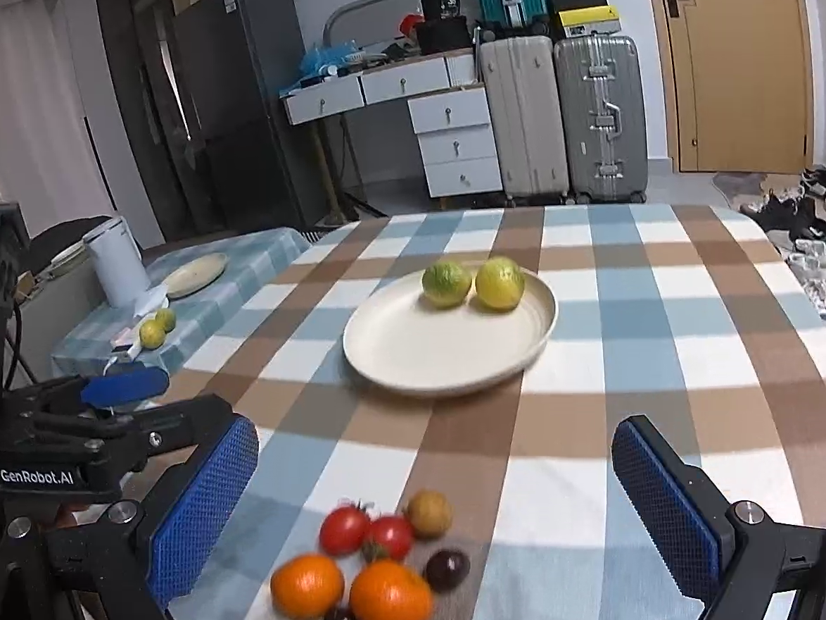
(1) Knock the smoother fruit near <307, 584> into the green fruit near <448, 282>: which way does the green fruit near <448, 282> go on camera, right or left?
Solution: right
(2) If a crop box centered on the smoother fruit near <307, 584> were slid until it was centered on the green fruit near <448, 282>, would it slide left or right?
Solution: right
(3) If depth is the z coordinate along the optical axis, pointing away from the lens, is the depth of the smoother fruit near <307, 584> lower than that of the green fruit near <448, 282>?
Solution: yes
